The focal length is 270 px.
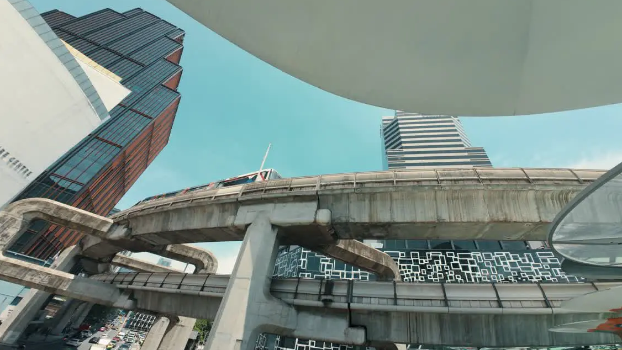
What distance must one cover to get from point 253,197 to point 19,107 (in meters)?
13.7

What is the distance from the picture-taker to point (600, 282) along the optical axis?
11485mm

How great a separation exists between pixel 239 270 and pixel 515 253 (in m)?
42.8

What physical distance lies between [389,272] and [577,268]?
12.5 meters

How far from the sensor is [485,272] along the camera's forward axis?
36.6 meters

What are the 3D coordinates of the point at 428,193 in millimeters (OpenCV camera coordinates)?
(5245, 818, 11667)

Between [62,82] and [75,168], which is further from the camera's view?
[75,168]

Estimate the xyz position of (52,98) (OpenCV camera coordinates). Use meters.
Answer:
(-15.19, -4.51, 16.66)

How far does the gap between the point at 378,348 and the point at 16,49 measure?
26.3m

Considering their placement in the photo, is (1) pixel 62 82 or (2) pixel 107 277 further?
(2) pixel 107 277

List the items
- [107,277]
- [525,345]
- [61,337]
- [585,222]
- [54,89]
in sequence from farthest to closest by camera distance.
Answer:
[61,337]
[107,277]
[54,89]
[525,345]
[585,222]

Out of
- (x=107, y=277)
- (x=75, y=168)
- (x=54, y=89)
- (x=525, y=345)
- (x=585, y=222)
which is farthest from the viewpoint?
(x=75, y=168)

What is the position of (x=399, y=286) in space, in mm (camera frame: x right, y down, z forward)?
(4092, 5141, 12166)

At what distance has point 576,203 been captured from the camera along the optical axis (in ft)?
16.0

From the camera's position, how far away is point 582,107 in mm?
2516

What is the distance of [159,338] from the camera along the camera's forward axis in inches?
1045

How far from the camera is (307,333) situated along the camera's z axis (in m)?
12.3

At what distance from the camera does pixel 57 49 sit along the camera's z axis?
640 inches

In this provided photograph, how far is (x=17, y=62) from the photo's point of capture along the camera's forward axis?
14.8 m

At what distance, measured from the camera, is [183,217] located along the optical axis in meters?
16.2

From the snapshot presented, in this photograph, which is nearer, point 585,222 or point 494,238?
point 585,222

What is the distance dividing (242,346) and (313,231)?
17.9 ft

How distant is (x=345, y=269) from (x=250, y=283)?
93.2ft
